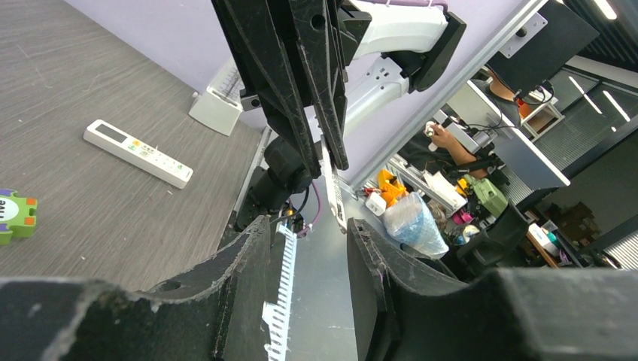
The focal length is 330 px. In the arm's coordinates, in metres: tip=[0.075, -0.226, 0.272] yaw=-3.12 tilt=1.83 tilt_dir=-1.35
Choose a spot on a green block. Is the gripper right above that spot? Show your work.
Green block: pixel (19, 207)
Where the gripper would land: below the picture
Offset right in the picture ≈ -0.176 m
Offset up in the picture ≈ 0.139 m
Picture right, in the arm's axes = (cos(yaw), sin(yaw)) = (cos(-3.12), sin(-3.12)) = (-1.000, -0.022)
Picture up, in the arm's axes = (-sin(yaw), cos(yaw)) = (0.022, -1.000)
Move = offset right · picture right + offset up · picture up = -0.176 · (-1.000, -0.022) + 0.139 · (0.022, -1.000) = (0.179, -0.135) m
Goal = tip + move = (0.075, -0.226) + (0.179, -0.135) = (0.254, -0.361) m
Length of the move = √(0.179² + (-0.135)²) = 0.224 m
Lined up (within 0.02 m)? 0.224 ≥ 0.02, so no
